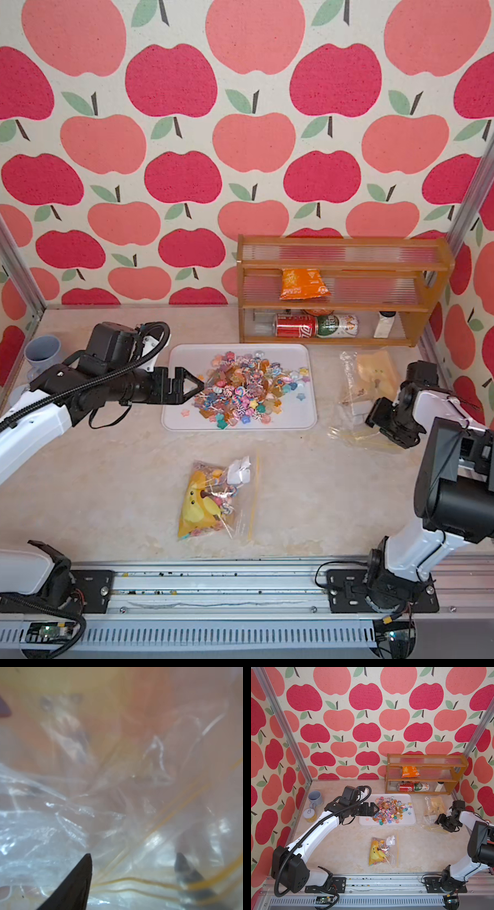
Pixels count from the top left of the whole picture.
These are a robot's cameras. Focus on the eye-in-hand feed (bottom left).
(1) Check if the point at (90, 860) is closer to camera than the point at (118, 894).
Solution: yes
(2) If I drew a straight line from the point at (205, 849) to the point at (118, 894), how long would it be? Round it. Reply in plain English.
Solution: Around 9 centimetres.
(3) What's the distance from my viewpoint to the point at (81, 861)? Round it. Reply in plain English.
Solution: Somewhere near 9 centimetres.
